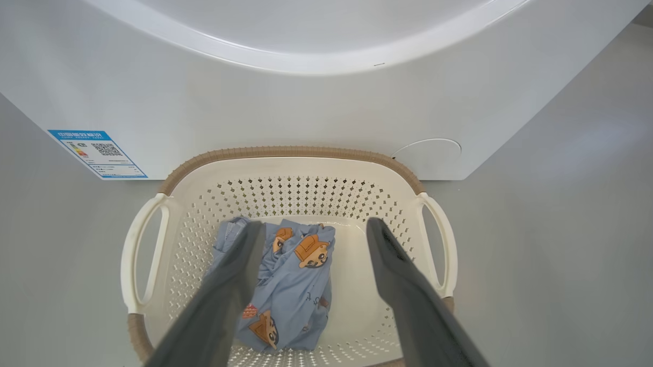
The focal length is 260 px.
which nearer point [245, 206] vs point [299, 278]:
point [299, 278]
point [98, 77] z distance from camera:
22.2 centimeters
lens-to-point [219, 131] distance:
30.1 centimeters
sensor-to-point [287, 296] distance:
29.3 centimeters
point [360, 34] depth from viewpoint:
22.8 centimeters
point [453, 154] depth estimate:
38.8 centimeters
